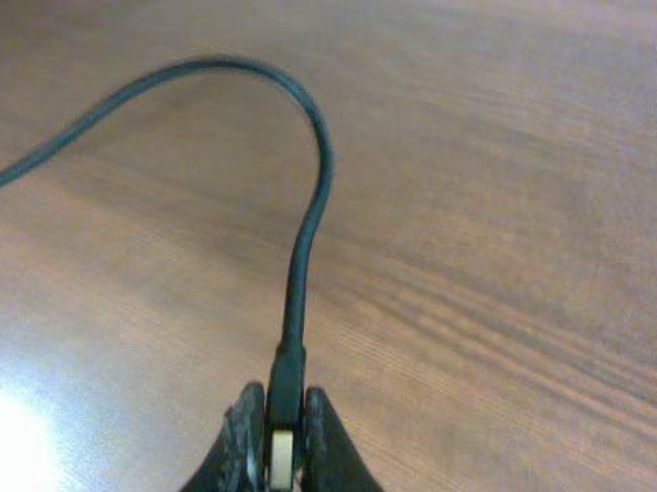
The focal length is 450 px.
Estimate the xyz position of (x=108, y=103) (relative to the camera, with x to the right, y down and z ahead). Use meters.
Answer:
(-0.195, -0.127, 0.379)

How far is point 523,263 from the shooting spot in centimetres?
28.1

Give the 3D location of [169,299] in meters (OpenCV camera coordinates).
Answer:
(-0.107, 0.036, 0.292)

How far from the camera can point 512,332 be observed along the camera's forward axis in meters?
0.263

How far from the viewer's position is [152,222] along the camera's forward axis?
1.049ft

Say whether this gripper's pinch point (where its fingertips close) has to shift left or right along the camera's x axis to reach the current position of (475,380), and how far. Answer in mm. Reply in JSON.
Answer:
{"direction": "right", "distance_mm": 89}

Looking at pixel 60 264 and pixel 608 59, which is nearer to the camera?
pixel 60 264

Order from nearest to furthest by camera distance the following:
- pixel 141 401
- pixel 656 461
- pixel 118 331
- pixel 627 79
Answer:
pixel 656 461 → pixel 141 401 → pixel 118 331 → pixel 627 79

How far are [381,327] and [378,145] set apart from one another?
13.6 cm

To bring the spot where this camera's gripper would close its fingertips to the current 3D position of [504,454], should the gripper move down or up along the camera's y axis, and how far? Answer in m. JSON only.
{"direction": "down", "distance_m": 0.073}

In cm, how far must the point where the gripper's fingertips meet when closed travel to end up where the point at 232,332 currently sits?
19.2

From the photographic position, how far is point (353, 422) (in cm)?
24.9

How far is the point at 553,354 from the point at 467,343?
1.79 inches

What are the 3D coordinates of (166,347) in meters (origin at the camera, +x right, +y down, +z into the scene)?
(-0.104, 0.065, 0.277)

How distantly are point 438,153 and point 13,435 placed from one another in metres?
0.337

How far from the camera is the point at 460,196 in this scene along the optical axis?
0.999ft

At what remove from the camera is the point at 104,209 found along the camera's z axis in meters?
0.329

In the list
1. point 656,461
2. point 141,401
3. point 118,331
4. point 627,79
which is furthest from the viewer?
point 627,79

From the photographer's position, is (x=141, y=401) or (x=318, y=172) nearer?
(x=141, y=401)

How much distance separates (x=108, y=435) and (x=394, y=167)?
255 mm

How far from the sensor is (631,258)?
0.275 meters

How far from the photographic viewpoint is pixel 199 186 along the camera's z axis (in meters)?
0.330

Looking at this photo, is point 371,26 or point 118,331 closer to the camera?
point 118,331

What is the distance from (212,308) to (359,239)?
106 mm

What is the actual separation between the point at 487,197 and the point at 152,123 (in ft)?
0.884

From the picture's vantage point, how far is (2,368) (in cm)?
28.1

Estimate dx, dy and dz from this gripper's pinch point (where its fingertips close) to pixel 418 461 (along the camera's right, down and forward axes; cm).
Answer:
(5.5, 7.9, 14.4)
